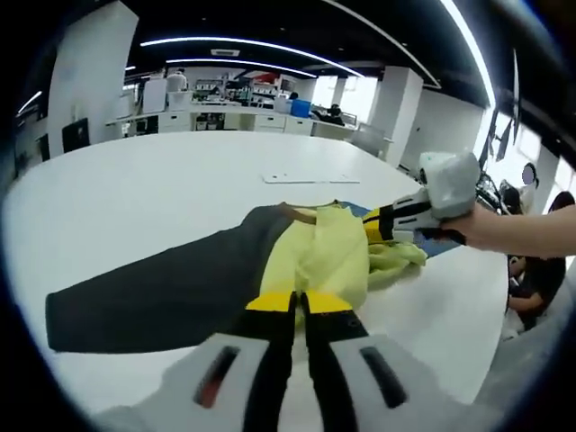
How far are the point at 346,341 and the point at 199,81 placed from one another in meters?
6.954

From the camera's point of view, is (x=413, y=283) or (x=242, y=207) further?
(x=242, y=207)

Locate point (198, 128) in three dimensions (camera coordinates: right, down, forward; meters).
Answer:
(-2.393, -2.000, 3.867)

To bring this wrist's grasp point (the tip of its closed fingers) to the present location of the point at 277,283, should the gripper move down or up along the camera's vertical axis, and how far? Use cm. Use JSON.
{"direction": "down", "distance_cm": 3.2}

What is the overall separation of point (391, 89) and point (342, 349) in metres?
4.930

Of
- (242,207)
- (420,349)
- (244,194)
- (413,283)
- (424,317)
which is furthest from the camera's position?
(244,194)

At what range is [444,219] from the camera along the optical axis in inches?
6.98

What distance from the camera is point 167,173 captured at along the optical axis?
1.239ft

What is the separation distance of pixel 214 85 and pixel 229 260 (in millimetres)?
6650

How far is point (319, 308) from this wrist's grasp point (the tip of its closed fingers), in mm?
37

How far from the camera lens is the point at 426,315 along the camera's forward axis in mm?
184

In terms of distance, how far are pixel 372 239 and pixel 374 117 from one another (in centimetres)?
476.1

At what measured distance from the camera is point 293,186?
43.2 cm

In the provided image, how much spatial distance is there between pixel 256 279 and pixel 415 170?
5126 millimetres

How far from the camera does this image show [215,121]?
4062 millimetres

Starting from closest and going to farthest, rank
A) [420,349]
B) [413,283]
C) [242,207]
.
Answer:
[420,349] < [413,283] < [242,207]

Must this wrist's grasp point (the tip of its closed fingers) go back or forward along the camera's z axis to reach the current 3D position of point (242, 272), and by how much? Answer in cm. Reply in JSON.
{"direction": "forward", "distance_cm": 8.3}

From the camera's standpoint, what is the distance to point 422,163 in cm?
18.1

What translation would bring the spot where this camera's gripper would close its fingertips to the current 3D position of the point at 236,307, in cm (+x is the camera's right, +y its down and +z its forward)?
(-5.9, 4.7, 4.3)

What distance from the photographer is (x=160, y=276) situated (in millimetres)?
168

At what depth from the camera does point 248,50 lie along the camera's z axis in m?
4.192

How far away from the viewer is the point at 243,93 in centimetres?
476.8

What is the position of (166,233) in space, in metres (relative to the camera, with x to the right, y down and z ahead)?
(-0.188, 0.034, 0.228)

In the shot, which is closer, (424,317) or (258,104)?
(424,317)

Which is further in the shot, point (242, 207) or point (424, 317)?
point (242, 207)

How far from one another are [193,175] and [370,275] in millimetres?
408

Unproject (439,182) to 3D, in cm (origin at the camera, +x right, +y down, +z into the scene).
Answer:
(15.6, -3.1, 16.3)
